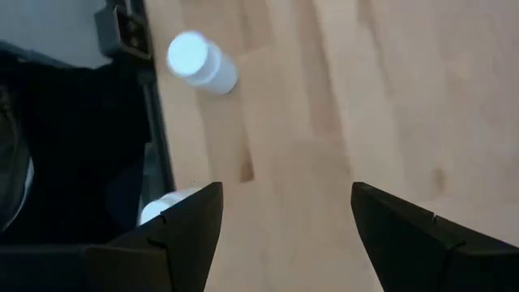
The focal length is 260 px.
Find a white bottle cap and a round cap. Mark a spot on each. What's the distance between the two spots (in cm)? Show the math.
White bottle cap: at (199, 63), depth ≈ 20.2 cm
Round cap: at (188, 51), depth ≈ 20.3 cm
Difference in the image plane ≈ 1.3 cm
Depth difference = 20.3 − 20.2 = 0.1 cm
Total distance = √(difference in the image plane² + depth difference²) = √(1.3² + 0.1²) = 1.3 cm
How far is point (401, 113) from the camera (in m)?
0.232
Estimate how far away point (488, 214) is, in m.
0.216
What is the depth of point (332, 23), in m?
0.247
